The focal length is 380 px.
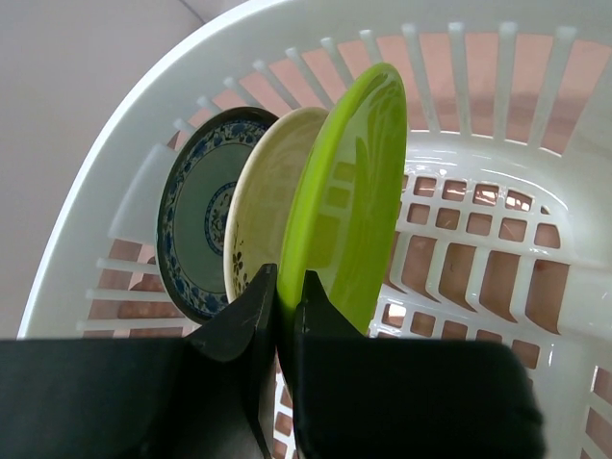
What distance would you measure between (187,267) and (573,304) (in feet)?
0.721

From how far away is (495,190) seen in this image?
0.883 feet

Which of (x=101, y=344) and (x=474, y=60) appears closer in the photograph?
(x=101, y=344)

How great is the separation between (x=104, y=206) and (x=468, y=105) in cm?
23.6

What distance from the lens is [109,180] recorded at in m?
0.239

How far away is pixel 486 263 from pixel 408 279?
5.5 cm

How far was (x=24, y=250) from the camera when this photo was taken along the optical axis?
35.4 cm

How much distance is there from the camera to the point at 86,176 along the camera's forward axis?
230mm

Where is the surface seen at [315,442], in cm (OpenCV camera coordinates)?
(0.1, 1.6, 2.9)

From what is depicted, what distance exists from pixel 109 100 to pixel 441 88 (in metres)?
0.335

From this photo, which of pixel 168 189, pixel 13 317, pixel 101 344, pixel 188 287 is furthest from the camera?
pixel 13 317

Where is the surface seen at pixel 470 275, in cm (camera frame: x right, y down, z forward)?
(11.3, 3.2, 25.8)

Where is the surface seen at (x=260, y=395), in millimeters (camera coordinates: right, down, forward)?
(-9, 33, 75)

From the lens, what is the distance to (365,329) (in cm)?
21.5

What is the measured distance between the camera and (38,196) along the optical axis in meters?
0.354

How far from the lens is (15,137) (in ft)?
1.079

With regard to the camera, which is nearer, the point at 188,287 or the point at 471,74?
the point at 471,74

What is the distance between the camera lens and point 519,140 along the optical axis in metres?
0.242

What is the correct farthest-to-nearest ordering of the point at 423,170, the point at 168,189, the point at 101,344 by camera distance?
the point at 423,170 > the point at 168,189 > the point at 101,344

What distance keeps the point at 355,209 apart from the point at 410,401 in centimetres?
16.7

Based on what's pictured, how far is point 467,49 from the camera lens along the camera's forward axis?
18.3cm

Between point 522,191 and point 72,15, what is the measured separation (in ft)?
1.348

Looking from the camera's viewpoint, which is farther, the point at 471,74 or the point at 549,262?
the point at 549,262
